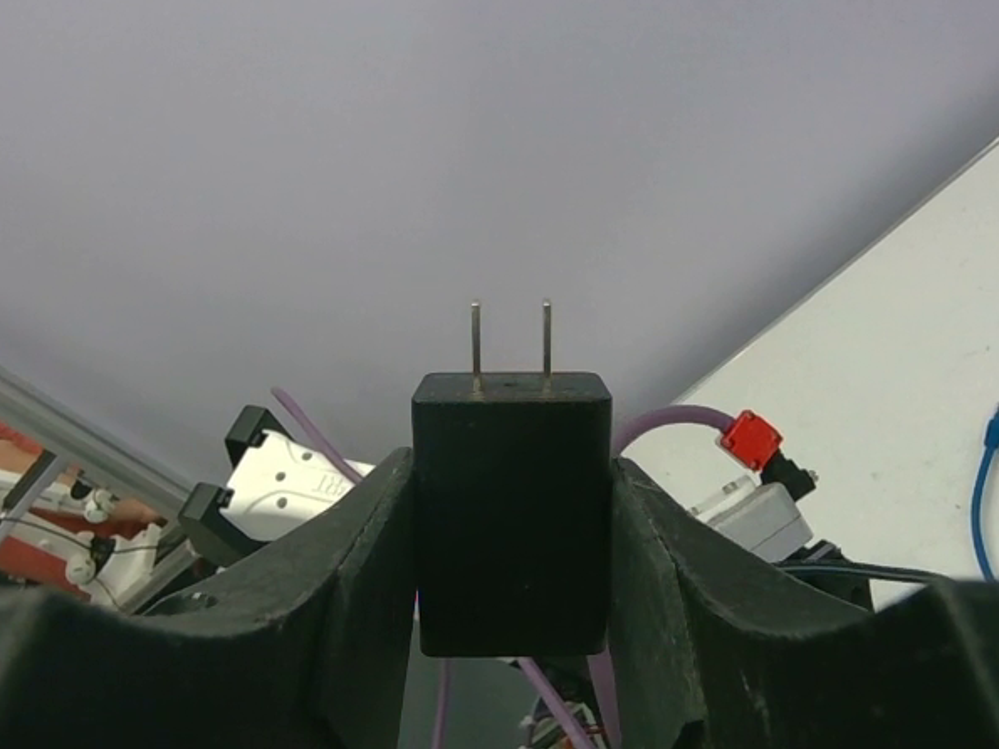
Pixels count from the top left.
[request] Width across the black power adapter at <511, 511>, please. Give it in cm. Return JSON.
[reply] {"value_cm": 3.5}
[request] How much does the black power adapter at <511, 511> measure along its longest side in cm? Return JSON.
[reply] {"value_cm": 5.3}
